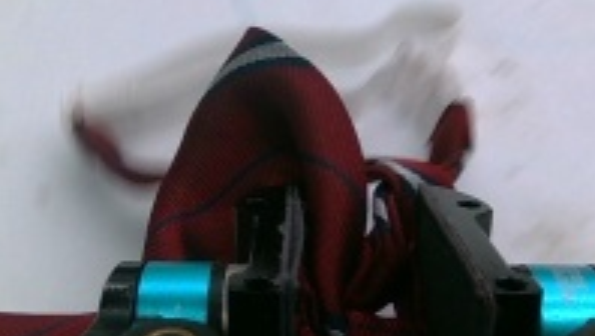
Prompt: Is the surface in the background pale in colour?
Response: Yes, the background surface is pale.

Prompt: Say the depth of the point near (380, 37). I need it in mm.
Response: Approximately 187 millimetres.

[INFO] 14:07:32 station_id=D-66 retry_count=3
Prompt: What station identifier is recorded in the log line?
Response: D-66

Prompt: Could you figure out which of the spot at (145, 322) and the spot at (13, 109) is farther away?
Response: The spot at (13, 109).

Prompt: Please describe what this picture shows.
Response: A gripper with black jaws and bright blue cylindrical parts is positioned around a dark red striped cloth above a whitish surface.

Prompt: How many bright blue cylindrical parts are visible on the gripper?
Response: Two bright blue cylindrical parts are visible.

